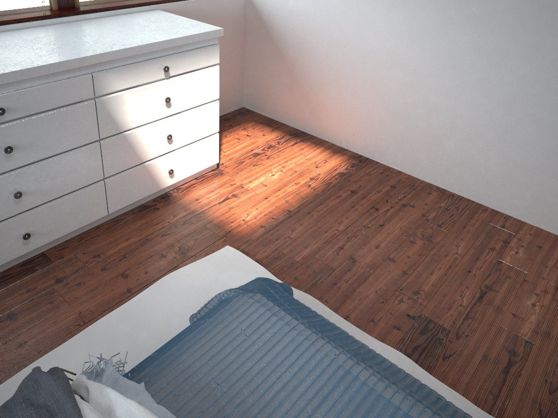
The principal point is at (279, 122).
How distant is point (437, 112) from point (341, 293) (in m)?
1.25

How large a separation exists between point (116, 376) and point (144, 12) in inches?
81.4

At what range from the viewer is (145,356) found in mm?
1691

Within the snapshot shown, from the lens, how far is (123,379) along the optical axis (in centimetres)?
127

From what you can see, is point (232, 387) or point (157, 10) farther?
point (157, 10)

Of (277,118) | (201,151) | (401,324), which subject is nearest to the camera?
(401,324)

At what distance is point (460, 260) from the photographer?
2.29 meters

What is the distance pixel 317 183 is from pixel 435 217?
694 mm

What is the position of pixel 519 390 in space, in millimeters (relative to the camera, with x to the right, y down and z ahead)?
(848, 947, 1680)

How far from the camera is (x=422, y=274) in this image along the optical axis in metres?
2.19

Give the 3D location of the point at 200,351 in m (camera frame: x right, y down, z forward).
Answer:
(-0.23, 0.68, 1.40)

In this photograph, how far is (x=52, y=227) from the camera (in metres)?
2.14

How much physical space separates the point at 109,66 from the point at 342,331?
57.7 inches

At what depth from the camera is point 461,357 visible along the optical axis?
1793 millimetres

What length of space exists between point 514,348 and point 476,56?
1411mm

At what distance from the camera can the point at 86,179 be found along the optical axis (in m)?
2.20

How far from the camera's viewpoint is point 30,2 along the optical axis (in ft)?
8.06

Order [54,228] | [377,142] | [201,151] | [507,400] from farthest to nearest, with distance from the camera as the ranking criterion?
[377,142]
[201,151]
[54,228]
[507,400]

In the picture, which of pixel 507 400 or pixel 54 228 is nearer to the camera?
pixel 507 400

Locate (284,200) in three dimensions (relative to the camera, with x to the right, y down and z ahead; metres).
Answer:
(0.03, 0.43, 2.67)

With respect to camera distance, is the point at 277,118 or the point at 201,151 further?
the point at 277,118

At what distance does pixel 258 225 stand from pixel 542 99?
1562 millimetres

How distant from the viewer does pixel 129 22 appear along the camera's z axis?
2579 millimetres
